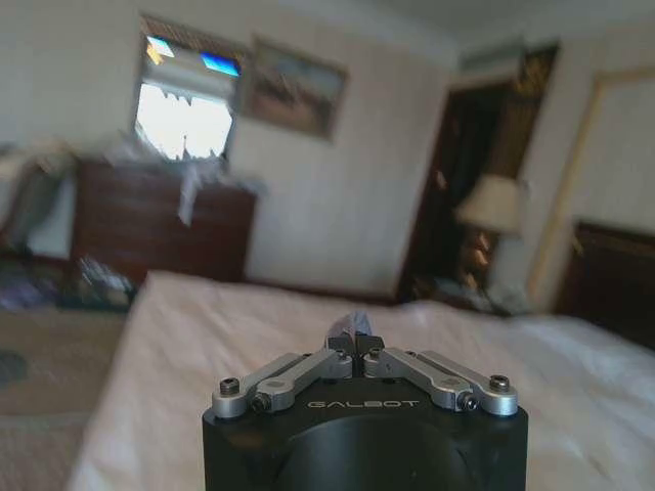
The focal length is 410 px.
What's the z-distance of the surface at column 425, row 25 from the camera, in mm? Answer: The surface at column 425, row 25 sits about 3440 mm away.
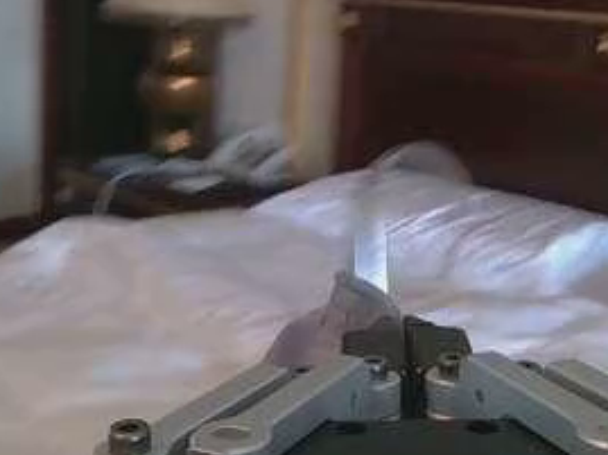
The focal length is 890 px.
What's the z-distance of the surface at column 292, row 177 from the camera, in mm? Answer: The surface at column 292, row 177 sits about 2611 mm away.
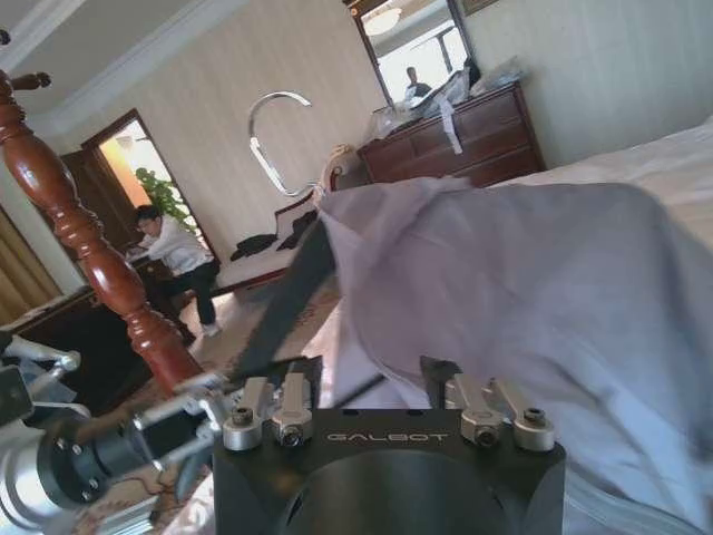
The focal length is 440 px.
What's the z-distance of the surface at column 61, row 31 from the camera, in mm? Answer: The surface at column 61, row 31 sits about 3107 mm away.
